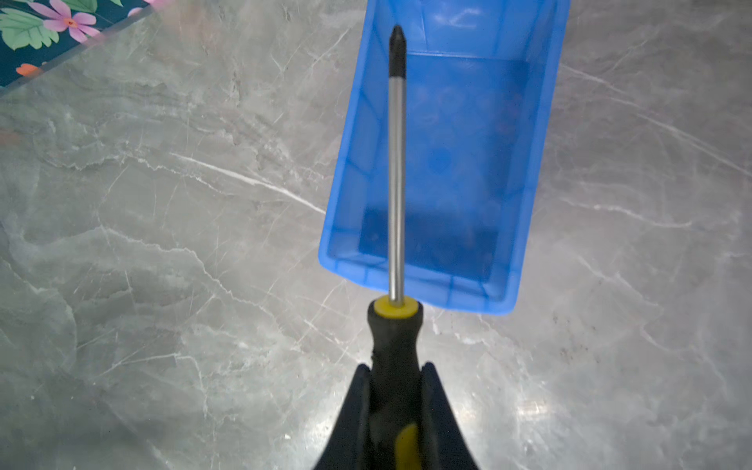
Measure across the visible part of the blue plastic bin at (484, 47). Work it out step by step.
Real size ~ 12.8 cm
Edge pixels: (345, 125), (540, 160)
Size in the image = sqrt((540 - 345)**2 + (160 - 125)**2) = 198 px
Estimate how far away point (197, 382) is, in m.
0.276
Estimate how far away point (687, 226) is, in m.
0.187
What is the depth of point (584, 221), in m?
0.202
